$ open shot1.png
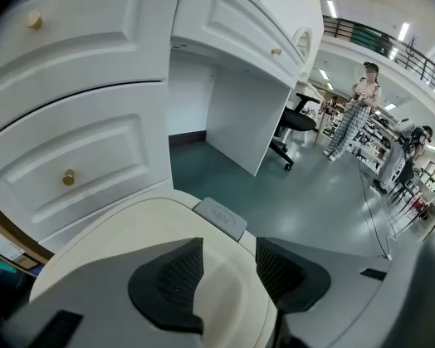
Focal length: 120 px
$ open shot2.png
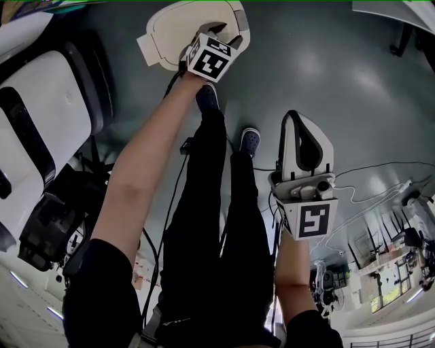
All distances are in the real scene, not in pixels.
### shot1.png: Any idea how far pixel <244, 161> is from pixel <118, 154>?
806mm

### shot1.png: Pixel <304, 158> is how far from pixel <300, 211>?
869mm

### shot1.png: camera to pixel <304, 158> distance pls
1261mm

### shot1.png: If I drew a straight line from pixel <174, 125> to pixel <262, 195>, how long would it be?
838mm

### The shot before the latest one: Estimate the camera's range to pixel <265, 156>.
1128mm

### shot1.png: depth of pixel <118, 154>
212mm

